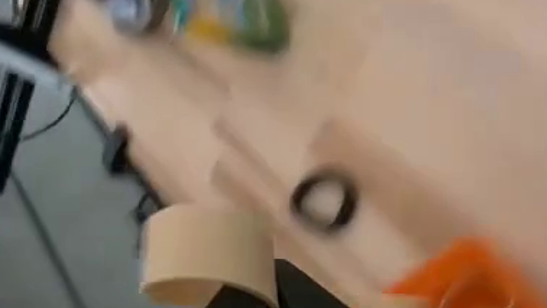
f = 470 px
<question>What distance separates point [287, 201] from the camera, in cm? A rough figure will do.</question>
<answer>It's 39 cm away.</answer>
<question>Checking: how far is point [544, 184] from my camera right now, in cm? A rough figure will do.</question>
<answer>Estimated at 28 cm.</answer>
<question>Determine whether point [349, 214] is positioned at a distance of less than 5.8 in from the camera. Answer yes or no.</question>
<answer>no</answer>
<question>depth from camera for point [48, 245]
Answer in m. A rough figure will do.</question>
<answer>Close to 2.34 m.</answer>
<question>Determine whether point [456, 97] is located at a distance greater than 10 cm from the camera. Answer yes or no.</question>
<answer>yes</answer>
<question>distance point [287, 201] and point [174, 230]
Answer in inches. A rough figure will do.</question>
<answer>roughly 12 in</answer>
